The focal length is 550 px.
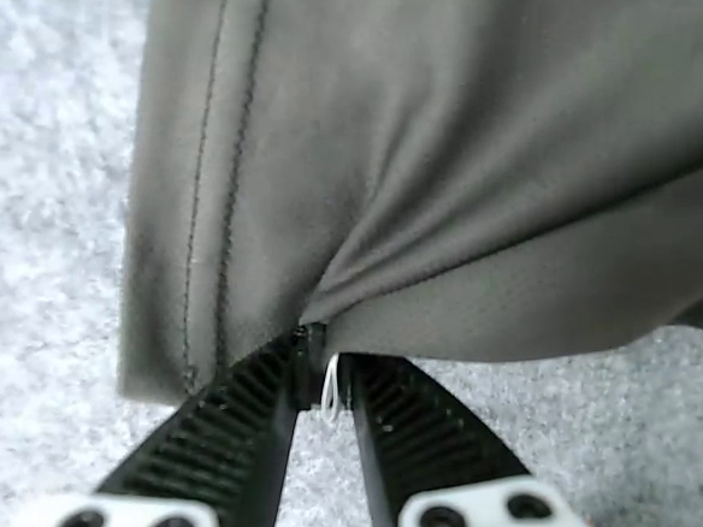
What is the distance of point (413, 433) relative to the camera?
0.299ft

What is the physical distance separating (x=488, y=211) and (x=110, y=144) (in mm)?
74

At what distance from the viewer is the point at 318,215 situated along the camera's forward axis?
4.21 inches

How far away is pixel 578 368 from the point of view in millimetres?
121

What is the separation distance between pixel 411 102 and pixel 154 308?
0.068 m

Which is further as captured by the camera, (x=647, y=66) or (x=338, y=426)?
(x=338, y=426)

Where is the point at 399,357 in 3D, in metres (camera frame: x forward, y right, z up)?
(0.116, 0.010, -0.020)

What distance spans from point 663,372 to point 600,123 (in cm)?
5.9

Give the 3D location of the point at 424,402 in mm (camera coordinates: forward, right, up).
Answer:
(99, 13, -25)

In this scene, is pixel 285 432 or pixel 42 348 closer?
pixel 285 432

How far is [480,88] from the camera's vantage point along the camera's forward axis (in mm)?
96

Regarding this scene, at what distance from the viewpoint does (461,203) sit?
10.4cm

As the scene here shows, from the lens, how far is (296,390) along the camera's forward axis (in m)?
0.110

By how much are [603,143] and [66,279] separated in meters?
0.111

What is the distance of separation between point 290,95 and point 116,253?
0.166ft

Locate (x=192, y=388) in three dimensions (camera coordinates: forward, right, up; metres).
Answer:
(0.126, -0.036, -0.028)

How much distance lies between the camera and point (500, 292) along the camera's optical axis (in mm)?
109

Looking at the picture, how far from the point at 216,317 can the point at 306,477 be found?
48mm

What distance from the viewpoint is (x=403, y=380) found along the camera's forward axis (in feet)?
0.345

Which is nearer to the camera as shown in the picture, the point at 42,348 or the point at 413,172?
the point at 413,172

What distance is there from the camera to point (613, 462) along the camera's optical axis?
0.429ft
